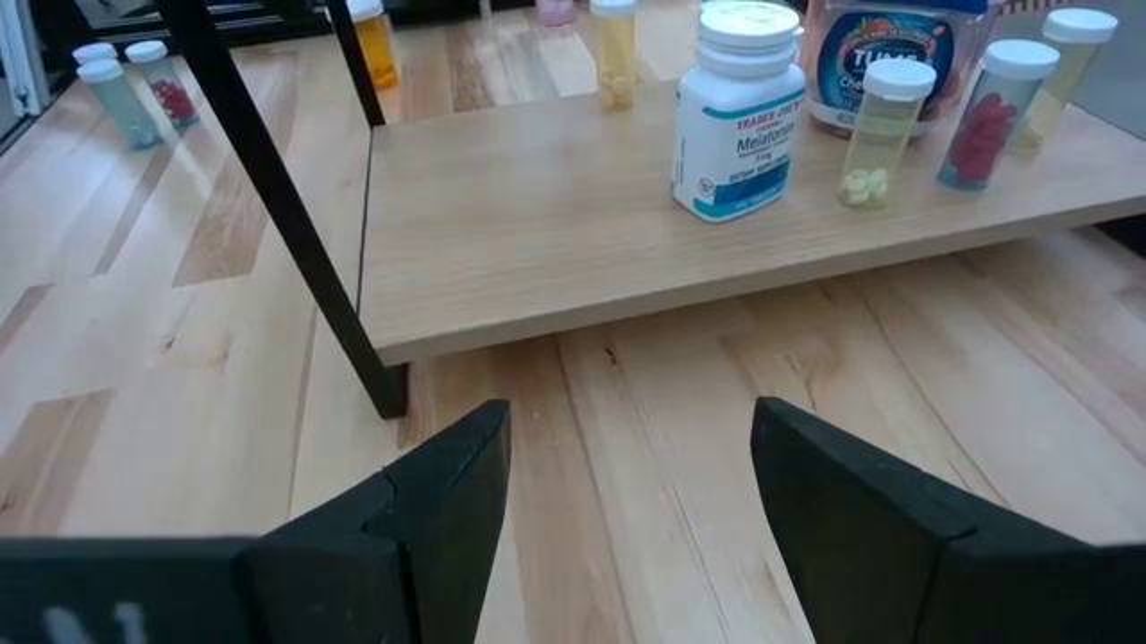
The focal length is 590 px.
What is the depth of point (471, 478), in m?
0.08
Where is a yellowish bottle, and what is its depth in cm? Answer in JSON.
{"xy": [889, 131], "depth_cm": 25.1}
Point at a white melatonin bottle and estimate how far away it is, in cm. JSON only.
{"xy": [738, 110], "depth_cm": 23.7}
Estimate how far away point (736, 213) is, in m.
0.28
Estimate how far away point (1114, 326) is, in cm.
27.8
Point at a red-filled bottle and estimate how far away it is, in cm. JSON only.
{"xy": [983, 117], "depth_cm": 26.1}
